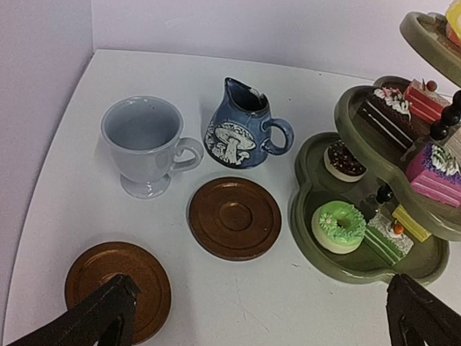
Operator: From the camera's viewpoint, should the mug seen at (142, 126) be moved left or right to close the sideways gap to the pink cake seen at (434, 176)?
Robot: right
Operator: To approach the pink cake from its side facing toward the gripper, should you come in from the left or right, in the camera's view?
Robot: left
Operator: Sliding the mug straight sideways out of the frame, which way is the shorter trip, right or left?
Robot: left
